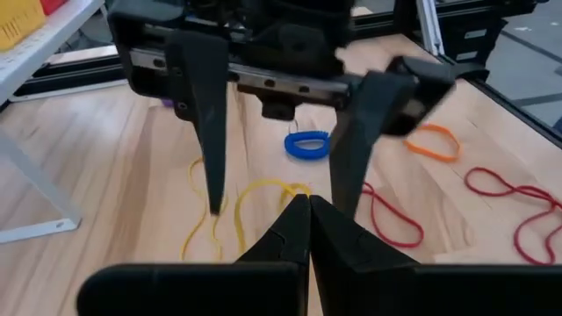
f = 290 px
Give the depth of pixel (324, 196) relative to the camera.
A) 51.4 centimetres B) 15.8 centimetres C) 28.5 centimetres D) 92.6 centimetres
C

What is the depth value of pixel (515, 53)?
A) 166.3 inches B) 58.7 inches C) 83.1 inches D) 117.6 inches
C

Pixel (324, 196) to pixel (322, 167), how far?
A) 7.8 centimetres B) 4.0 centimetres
B

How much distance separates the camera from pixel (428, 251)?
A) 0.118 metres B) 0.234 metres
B

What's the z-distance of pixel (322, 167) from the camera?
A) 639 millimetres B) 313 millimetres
B

